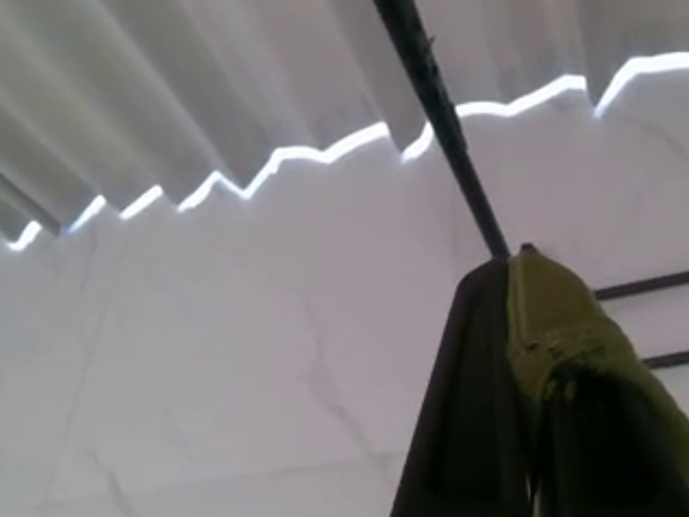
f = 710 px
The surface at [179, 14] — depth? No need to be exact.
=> 1.4 meters
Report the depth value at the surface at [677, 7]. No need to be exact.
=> 1.3 meters
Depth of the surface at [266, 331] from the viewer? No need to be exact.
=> 1.4 meters
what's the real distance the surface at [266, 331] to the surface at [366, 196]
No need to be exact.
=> 0.4 meters
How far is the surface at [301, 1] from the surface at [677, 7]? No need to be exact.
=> 0.7 meters
